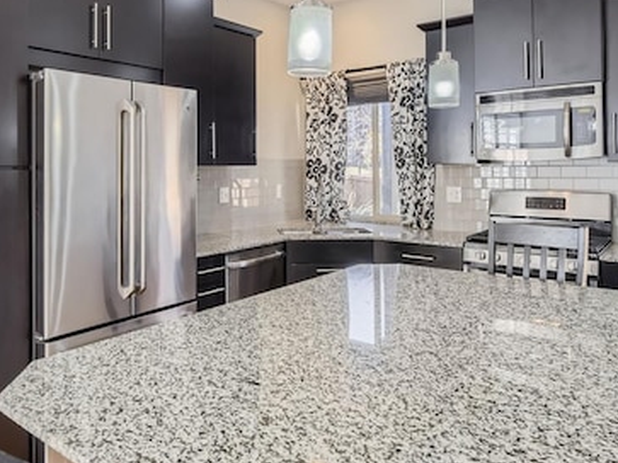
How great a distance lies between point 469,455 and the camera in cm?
89

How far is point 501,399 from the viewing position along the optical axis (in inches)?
43.6

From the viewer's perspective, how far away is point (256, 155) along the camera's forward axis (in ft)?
13.2

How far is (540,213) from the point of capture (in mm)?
3668

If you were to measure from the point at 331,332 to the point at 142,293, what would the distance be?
4.52 ft

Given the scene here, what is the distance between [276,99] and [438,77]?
8.40 ft

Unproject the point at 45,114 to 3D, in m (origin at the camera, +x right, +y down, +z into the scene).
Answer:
(-1.10, -0.49, 2.09)

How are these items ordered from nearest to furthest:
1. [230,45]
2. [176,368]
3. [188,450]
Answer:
[188,450] < [176,368] < [230,45]

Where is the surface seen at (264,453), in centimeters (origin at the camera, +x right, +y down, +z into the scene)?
(-7, 34, 87)

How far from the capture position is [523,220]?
12.1ft

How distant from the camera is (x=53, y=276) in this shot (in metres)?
2.21

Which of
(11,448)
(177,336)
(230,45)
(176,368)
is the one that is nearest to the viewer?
(176,368)

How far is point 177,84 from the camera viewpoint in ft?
9.75

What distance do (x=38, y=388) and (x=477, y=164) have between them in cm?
323

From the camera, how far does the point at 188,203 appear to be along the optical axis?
2.76 metres

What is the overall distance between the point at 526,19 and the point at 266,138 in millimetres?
2109

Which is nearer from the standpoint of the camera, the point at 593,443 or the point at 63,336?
the point at 593,443

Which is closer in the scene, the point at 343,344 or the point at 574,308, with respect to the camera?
the point at 343,344

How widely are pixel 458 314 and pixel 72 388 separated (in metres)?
1.11

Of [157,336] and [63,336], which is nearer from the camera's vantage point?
[157,336]

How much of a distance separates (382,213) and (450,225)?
0.66 metres

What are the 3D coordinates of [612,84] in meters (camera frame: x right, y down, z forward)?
(1.72, -0.86, 3.18)

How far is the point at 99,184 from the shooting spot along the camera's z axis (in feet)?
7.58
